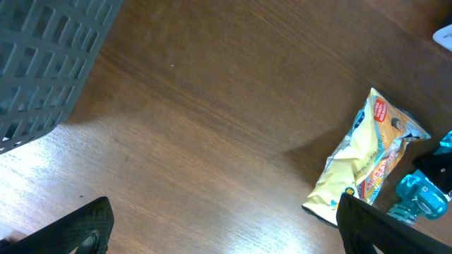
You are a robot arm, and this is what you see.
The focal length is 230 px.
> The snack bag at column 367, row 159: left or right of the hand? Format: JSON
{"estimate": "right"}
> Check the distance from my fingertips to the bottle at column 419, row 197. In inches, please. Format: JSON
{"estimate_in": 15.1}
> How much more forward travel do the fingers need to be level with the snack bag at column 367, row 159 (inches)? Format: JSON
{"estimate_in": 7.7}
